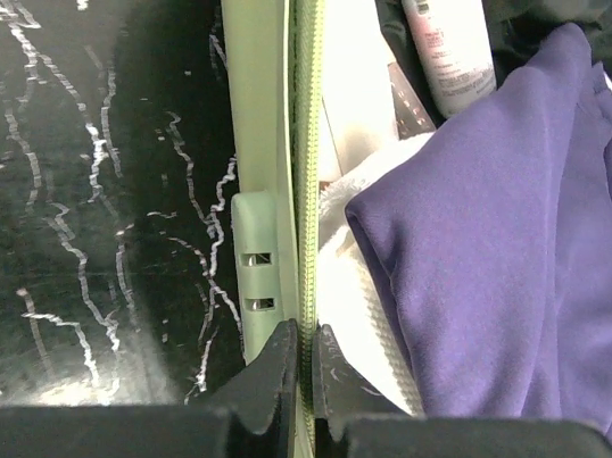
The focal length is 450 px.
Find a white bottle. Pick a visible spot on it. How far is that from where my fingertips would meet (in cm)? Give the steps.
Where the fingertips would meet: pixel (303, 334), depth ≈ 14.9 cm
White bottle: pixel (447, 27), depth ≈ 26.5 cm
Forward = object depth - fingertip depth = 26.5 - 14.9 = 11.6 cm
Right of the fingertips ≈ 8.6 cm
Down from the fingertips ≈ -17.0 cm
Distance = sqrt(forward^2 + right^2 + down^2) = sqrt(11.6^2 + 8.6^2 + (-17.0)^2) = 22.3 cm
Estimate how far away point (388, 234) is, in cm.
17.1
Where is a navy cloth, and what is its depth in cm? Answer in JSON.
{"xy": [503, 239], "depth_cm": 19.9}
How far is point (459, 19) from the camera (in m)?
0.262
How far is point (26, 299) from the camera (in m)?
0.186
